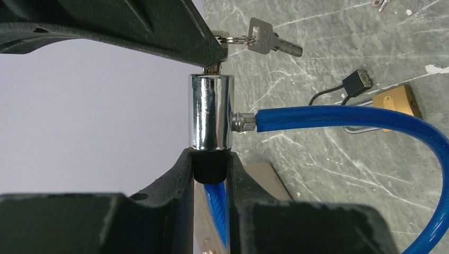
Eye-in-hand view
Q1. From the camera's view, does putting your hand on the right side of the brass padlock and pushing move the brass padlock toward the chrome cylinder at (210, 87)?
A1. yes

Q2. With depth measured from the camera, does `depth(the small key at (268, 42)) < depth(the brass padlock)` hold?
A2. yes

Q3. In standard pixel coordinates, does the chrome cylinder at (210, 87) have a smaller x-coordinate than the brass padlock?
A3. yes

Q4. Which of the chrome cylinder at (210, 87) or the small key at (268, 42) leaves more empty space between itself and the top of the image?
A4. the chrome cylinder

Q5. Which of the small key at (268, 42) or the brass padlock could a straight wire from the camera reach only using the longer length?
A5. the brass padlock

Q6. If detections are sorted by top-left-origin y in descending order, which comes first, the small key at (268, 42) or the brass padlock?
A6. the brass padlock

